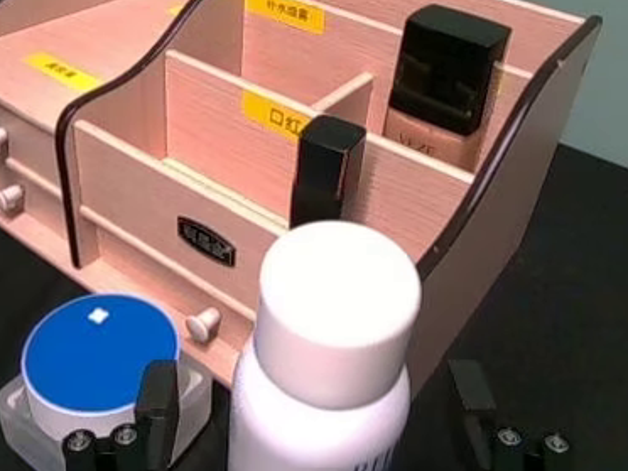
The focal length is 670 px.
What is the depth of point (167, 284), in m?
0.304
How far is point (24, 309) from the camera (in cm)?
31.2
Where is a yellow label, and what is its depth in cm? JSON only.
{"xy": [291, 10], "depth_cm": 33.6}
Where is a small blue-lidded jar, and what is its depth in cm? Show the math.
Pixel: (88, 351)
Edge pixels: (42, 428), (139, 298)
Size in pixels = √((139 - 42)² + (428 - 298)²) = 162 px
True size ≈ 5.5 cm
Depth = focal length · true size / size in pixels = 670 · 5.5 / 162 = 22.7 cm
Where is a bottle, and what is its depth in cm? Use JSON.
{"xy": [321, 380], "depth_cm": 13.8}
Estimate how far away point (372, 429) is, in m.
0.146
